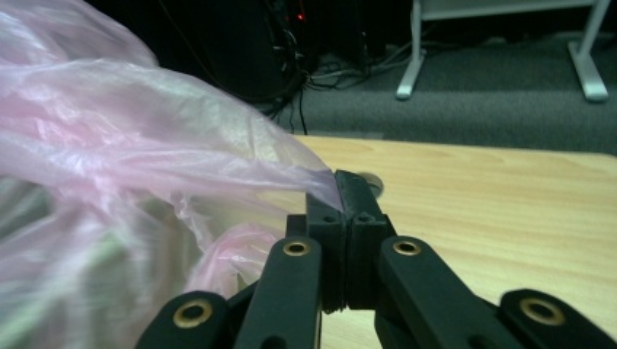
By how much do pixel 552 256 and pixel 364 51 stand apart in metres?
1.510

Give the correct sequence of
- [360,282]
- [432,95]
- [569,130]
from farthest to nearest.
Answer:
1. [432,95]
2. [569,130]
3. [360,282]

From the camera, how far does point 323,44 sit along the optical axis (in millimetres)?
1951

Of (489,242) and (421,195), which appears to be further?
(421,195)

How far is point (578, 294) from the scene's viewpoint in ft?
0.761

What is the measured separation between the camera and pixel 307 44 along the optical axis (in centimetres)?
193.5

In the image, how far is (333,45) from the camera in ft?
6.051

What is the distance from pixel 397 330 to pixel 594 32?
1.965 m

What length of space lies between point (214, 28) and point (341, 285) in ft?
5.008

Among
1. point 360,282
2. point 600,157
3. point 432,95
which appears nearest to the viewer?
point 360,282

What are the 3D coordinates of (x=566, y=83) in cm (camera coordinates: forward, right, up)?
(140.6, 116.0, 40.7)

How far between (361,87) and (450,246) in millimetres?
1584

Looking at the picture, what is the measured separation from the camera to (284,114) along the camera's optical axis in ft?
5.670

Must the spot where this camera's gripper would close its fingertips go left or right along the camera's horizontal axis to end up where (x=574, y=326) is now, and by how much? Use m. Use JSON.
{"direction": "right", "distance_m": 0.033}

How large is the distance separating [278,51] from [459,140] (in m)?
0.990

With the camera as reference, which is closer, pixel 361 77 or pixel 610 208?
pixel 610 208

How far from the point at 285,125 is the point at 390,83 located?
0.620 meters

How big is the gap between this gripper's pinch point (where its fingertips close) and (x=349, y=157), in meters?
0.288

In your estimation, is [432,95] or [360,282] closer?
[360,282]

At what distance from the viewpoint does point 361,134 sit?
4.836ft

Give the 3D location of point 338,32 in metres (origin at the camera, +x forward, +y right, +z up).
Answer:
(1.722, 0.167, 0.774)

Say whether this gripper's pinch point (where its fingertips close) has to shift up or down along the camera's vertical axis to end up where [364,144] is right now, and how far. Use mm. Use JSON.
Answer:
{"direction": "up", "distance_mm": 45}

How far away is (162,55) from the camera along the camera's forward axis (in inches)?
53.16

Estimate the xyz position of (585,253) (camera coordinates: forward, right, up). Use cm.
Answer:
(25.2, 22.3, -6.4)

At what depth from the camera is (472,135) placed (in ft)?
4.282

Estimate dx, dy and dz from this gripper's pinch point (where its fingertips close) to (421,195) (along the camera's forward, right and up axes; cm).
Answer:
(21.6, 10.9, -1.5)

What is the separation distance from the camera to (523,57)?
162.2 centimetres
